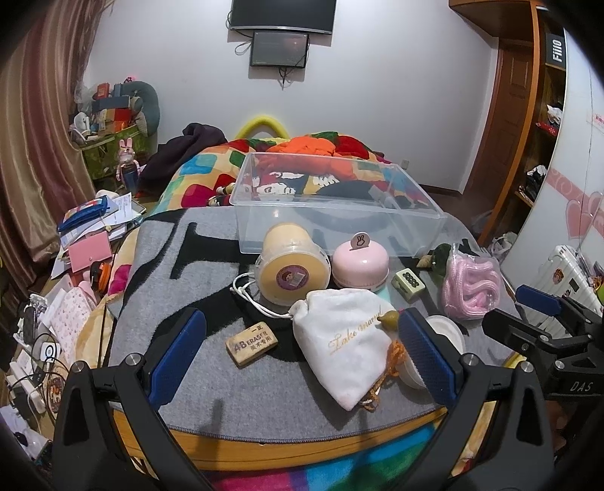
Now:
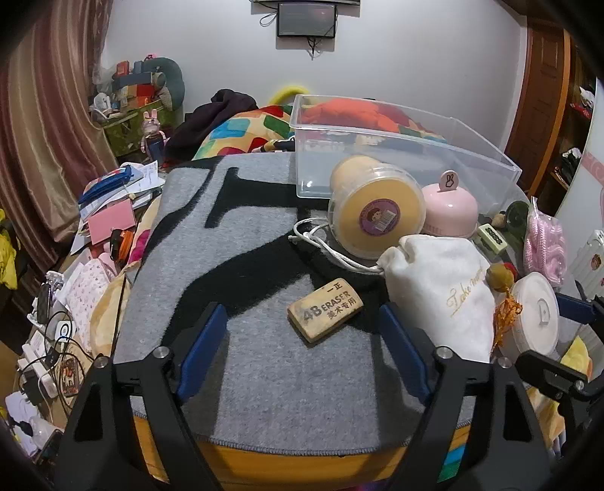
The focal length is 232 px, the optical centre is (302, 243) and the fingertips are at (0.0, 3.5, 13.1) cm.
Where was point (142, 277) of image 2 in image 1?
[125, 316]
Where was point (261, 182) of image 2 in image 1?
[213, 238]
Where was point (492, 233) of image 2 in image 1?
[409, 277]
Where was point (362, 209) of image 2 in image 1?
[277, 272]
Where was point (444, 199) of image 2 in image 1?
[354, 256]
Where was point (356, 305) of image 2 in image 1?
[271, 341]
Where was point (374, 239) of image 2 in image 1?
[290, 292]
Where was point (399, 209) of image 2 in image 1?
[308, 271]
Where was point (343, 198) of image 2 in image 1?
[262, 266]
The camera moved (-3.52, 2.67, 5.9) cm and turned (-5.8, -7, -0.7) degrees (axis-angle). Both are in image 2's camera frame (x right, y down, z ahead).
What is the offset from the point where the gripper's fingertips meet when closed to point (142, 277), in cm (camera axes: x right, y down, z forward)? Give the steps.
Match in image 1: (125, 316)
Lens distortion: too large to triangulate
Depth by eye ≈ 14.9 cm
Right of the camera ≈ -12.6 cm
Down from the camera ≈ 2.7 cm
From the fingertips = (right, down, depth) − fingertips = (-12.6, 2.7, 14.9) − (0.0, 3.5, 13.1) = (-12.6, -0.8, 1.8) cm
Between the fingers? no
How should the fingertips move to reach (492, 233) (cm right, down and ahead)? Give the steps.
Match in image 1: (409, 277)
Lens distortion: too large to triangulate
Depth by eye ≈ 17.4 cm
Right of the camera ≈ 18.9 cm
Down from the camera ≈ -1.1 cm
From the fingertips = (right, down, depth) − fingertips = (18.9, -1.1, 17.4) − (0.0, 3.5, 13.1) = (18.9, -4.6, 4.3) cm
Between the fingers? no
